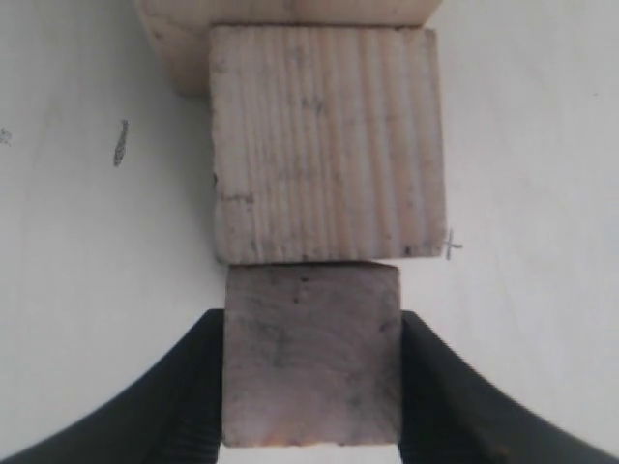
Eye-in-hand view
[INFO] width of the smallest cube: 3.5 centimeters
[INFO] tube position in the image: not in frame
